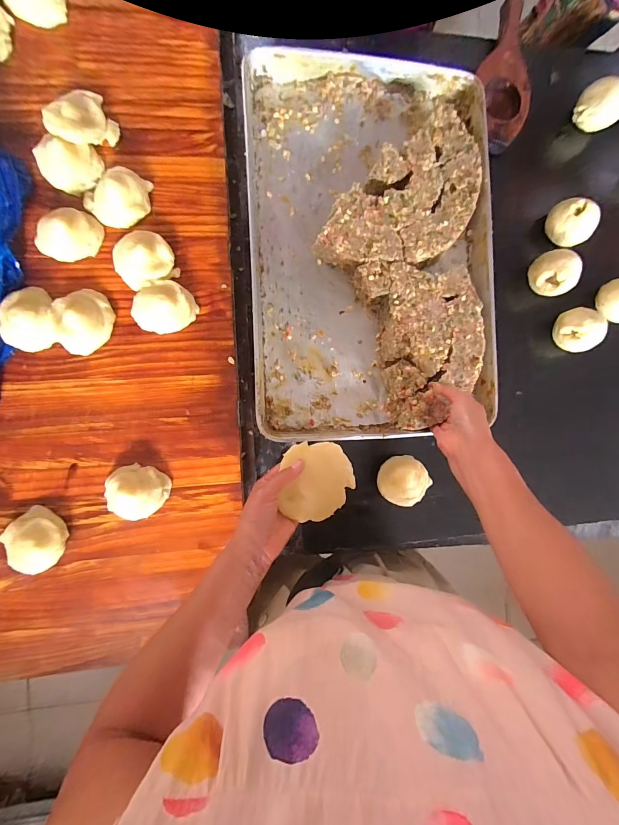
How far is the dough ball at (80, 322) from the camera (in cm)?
47.9
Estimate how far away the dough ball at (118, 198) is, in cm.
48.9
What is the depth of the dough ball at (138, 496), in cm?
48.6
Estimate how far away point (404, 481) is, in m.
0.533
